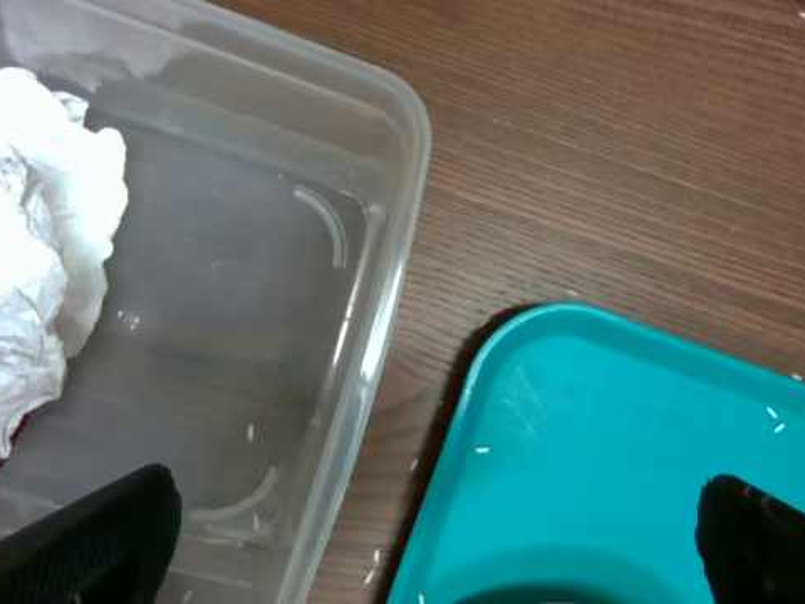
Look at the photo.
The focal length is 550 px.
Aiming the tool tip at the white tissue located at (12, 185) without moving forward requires 145 millimetres to the left and 28 millimetres up.
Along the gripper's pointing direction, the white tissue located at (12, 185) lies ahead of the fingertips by 110 millimetres.
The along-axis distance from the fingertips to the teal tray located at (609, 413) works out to 141 millimetres.
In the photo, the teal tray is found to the right of the gripper.
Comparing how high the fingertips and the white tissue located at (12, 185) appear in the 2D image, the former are lower.
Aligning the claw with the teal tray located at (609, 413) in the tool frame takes 81 millimetres to the right and 90 millimetres down.
